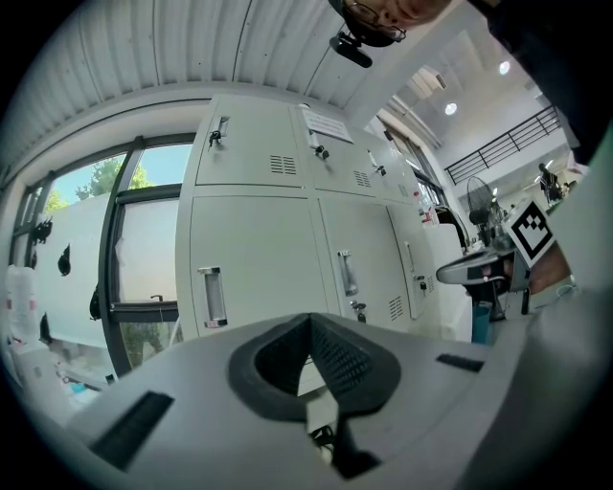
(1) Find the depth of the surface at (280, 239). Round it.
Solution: 30 centimetres
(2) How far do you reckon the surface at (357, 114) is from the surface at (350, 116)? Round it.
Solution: 10 centimetres
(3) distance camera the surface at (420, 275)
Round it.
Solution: 48 centimetres
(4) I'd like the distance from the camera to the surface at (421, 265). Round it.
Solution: 50 centimetres
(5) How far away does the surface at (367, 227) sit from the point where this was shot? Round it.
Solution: 41 centimetres
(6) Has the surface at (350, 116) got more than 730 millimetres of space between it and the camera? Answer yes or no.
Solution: yes
